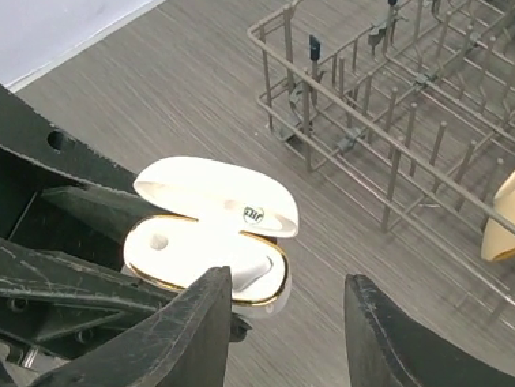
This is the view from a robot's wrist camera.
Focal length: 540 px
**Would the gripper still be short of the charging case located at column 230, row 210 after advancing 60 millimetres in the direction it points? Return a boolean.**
false

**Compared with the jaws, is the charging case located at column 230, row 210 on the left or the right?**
left

